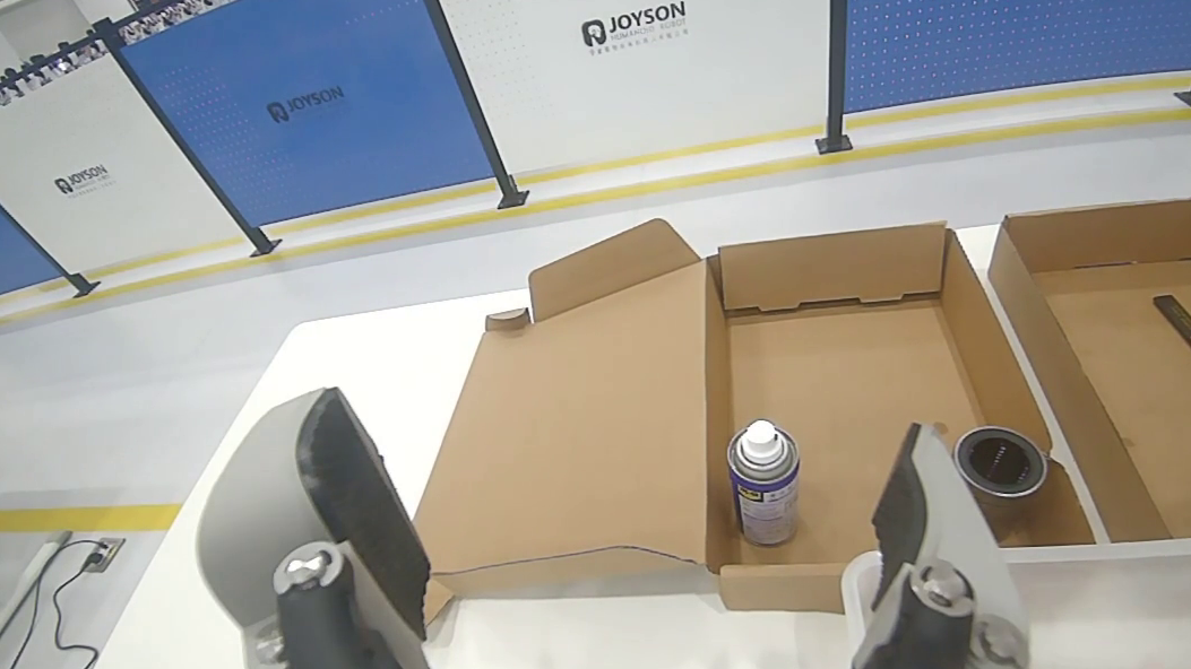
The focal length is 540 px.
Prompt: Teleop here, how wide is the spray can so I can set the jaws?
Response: 4.3 cm.

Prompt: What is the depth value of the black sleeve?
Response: 33.2 cm.

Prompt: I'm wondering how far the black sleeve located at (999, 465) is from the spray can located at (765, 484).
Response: 15.0 cm.

